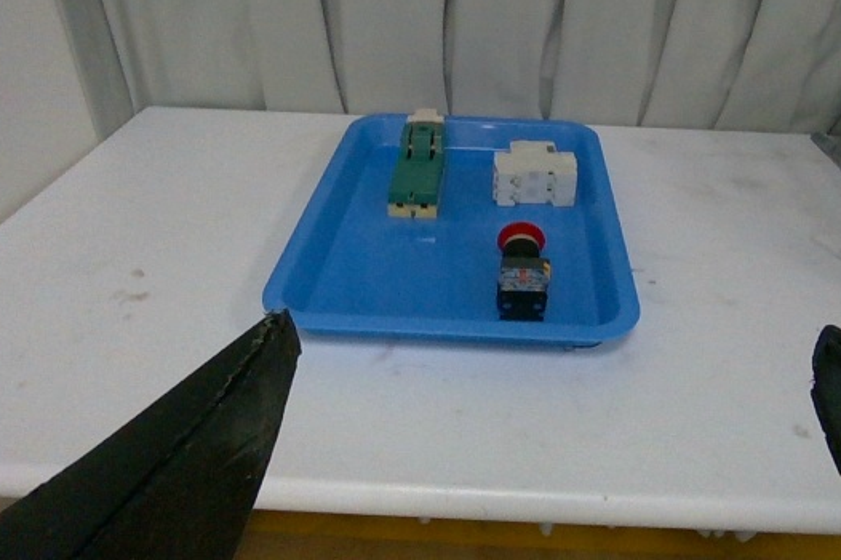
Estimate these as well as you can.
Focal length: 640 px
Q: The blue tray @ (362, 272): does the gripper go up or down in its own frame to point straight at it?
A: Down
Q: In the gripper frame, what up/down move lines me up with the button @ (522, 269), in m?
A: Down by 0.222 metres
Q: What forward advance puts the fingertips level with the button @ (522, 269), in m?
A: About 0.302 metres
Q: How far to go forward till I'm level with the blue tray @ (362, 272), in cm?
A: About 33.4 centimetres
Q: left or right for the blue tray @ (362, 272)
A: Left
